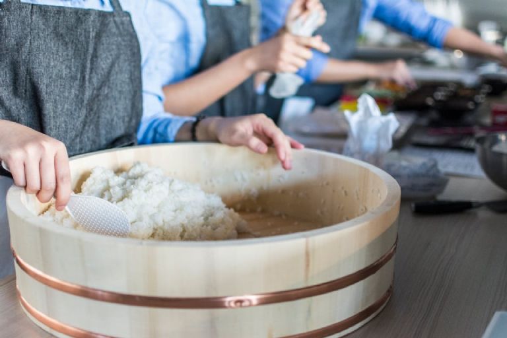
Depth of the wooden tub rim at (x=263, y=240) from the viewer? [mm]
982 millimetres
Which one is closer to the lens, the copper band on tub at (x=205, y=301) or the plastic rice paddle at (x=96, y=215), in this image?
the copper band on tub
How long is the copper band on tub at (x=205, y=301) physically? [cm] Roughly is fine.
42 centimetres
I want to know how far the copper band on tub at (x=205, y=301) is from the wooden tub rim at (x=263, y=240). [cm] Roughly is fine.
9 centimetres
